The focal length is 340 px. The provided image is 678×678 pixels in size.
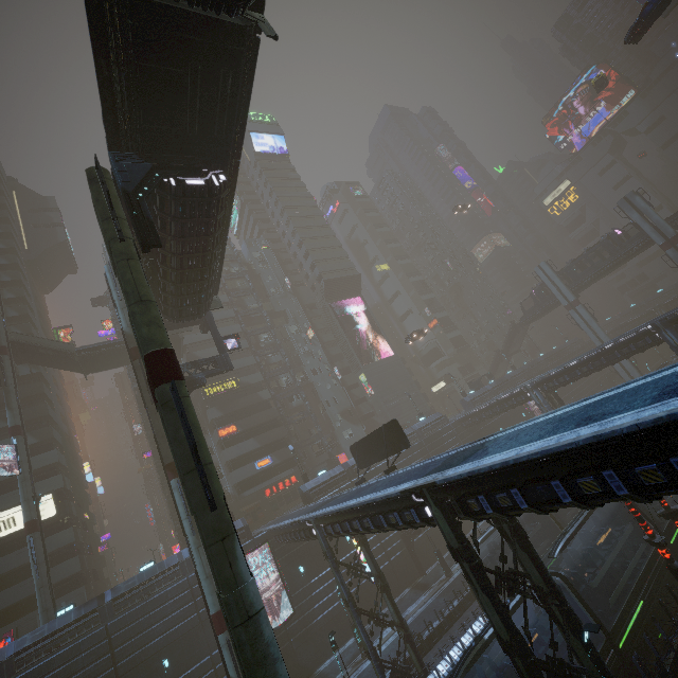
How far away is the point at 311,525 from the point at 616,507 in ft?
66.2

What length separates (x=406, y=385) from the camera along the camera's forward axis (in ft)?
209

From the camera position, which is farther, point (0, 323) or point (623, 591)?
point (0, 323)

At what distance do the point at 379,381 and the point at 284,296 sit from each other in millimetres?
24358

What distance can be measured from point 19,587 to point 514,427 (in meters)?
47.8

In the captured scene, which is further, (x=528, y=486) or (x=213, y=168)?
(x=213, y=168)

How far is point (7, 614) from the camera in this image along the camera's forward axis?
3294 centimetres

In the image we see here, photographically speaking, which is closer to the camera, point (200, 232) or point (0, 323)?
point (200, 232)

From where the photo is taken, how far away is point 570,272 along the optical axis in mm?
55094

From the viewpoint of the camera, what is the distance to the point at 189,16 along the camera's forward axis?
11.6 meters

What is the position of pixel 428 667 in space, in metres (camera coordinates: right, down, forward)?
(5.56, 20.44, 21.06)

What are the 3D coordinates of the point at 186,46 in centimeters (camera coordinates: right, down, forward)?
(-551, -1063, 1230)

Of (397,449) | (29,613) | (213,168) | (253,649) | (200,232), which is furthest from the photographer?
(29,613)

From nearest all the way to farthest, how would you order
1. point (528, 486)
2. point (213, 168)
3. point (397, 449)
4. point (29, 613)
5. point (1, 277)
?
point (528, 486) → point (213, 168) → point (397, 449) → point (29, 613) → point (1, 277)

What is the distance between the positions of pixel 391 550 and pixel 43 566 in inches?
1259

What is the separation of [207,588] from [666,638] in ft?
74.2

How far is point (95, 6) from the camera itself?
432 inches

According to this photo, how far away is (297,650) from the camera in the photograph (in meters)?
29.9

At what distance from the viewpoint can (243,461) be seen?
45.2 metres

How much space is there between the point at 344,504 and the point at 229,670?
11052mm

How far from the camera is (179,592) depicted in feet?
94.2

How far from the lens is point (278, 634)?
98.4 feet

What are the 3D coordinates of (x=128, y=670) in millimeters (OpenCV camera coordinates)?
(-15799, 24872, 25469)
